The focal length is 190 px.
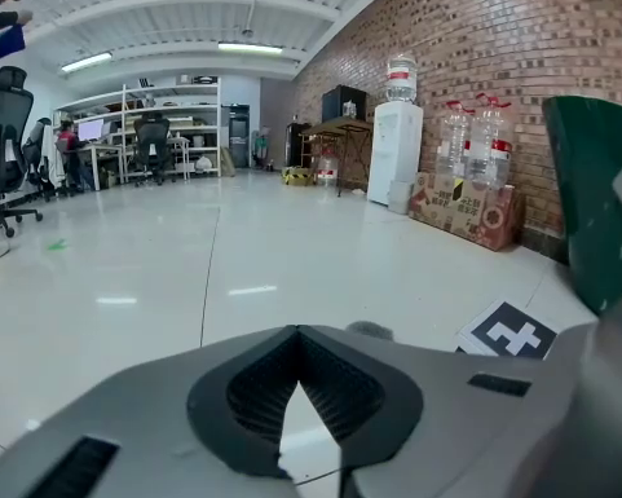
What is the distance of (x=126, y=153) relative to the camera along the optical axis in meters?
2.551

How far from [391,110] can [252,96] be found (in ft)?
17.981

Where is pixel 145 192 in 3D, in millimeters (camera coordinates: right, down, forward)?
(-1921, -626, 1760)

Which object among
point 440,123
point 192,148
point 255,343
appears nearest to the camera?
point 255,343

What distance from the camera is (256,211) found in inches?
46.72

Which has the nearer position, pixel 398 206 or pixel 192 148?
pixel 398 206

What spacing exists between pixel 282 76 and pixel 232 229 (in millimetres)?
5043

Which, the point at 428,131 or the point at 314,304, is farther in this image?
the point at 428,131

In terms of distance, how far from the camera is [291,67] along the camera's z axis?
138.10 inches

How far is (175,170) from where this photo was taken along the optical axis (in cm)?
311.1

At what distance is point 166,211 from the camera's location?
1.060 m

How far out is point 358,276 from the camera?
0.569m

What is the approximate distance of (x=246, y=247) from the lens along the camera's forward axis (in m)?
0.684

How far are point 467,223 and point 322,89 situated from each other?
325.6 cm

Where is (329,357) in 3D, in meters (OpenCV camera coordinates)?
(0.009, 0.052, 0.089)

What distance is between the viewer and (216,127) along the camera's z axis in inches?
122.63

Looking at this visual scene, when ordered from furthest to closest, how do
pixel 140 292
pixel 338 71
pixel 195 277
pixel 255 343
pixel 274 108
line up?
pixel 274 108 > pixel 338 71 > pixel 195 277 > pixel 140 292 > pixel 255 343

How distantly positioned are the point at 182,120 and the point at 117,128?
1.444 meters

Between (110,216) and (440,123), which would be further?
(440,123)

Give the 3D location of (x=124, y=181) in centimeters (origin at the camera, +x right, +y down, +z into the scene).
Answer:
(-369.2, -125.9, 276.1)

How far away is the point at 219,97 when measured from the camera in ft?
9.354

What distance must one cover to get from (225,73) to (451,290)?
18.118 feet

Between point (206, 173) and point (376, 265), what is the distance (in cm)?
412.7
